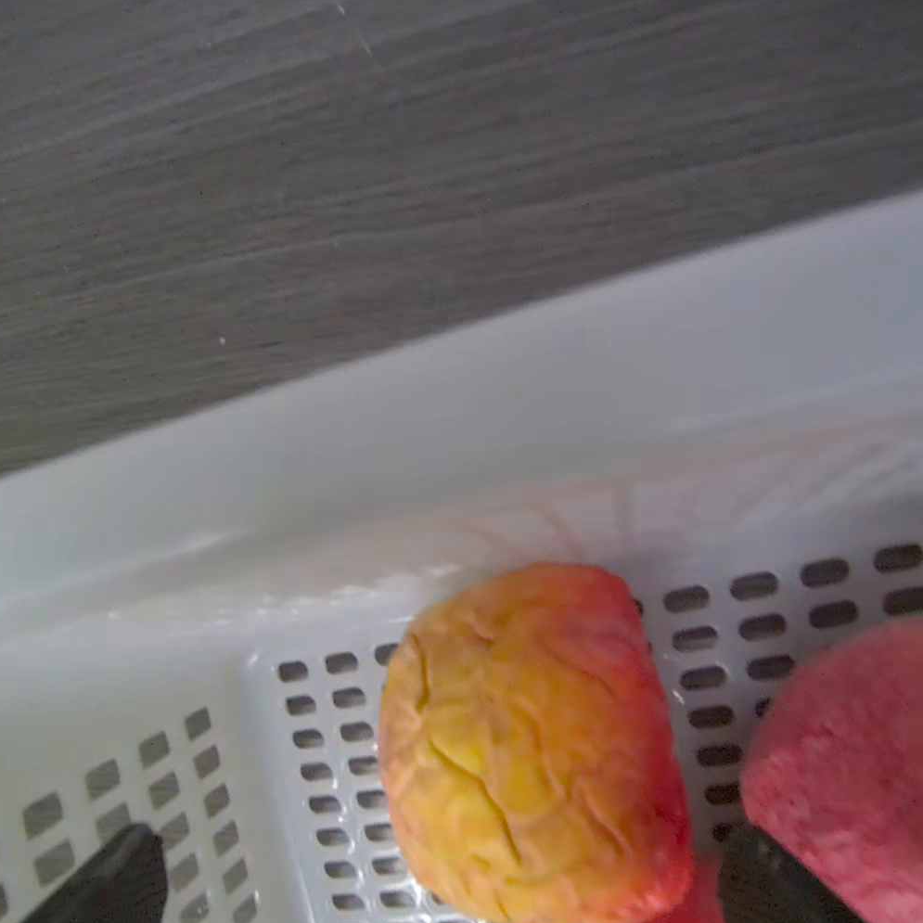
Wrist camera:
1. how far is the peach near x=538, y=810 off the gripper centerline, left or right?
0.012 metres to the right or so.
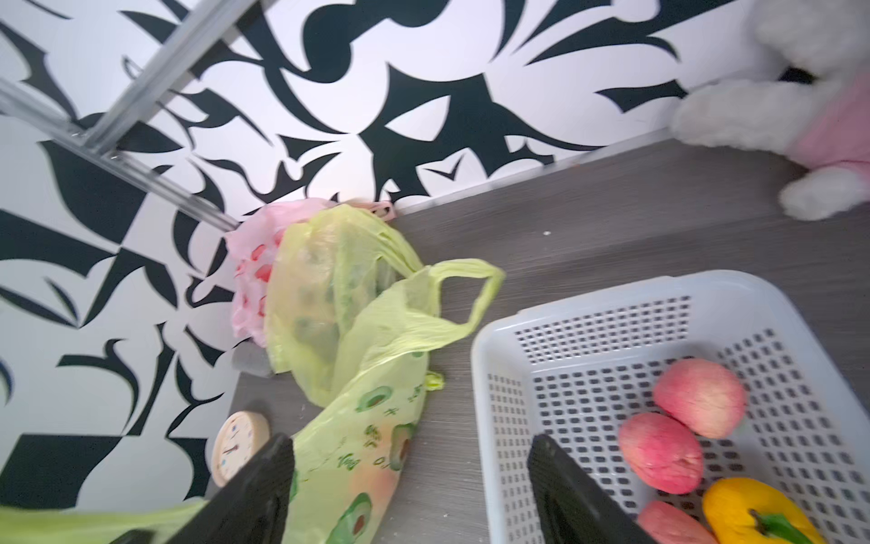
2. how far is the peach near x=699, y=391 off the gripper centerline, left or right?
0.253 metres to the right or so.
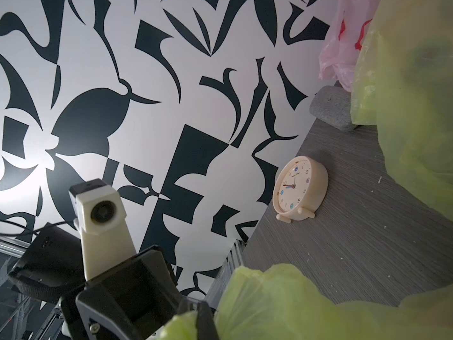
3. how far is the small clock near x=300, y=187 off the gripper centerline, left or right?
0.191 metres to the right or so.
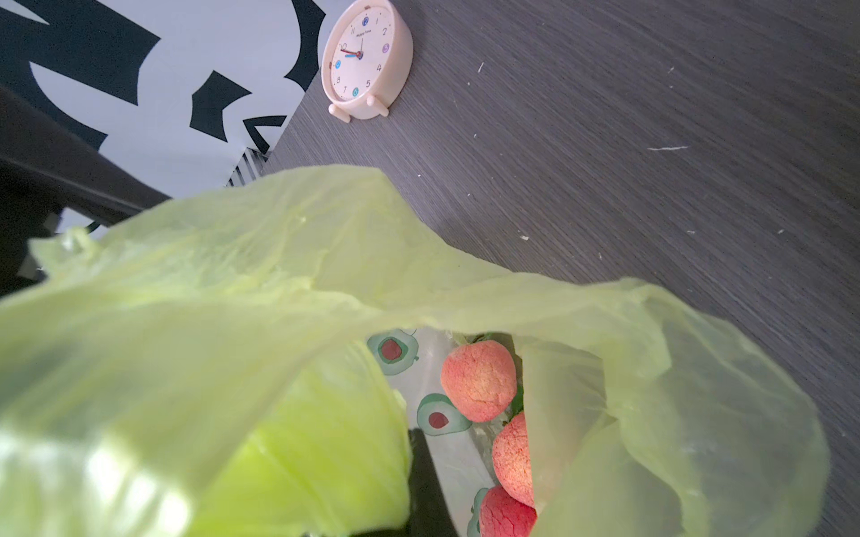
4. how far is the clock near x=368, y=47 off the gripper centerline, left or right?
0.058 metres to the left or so.
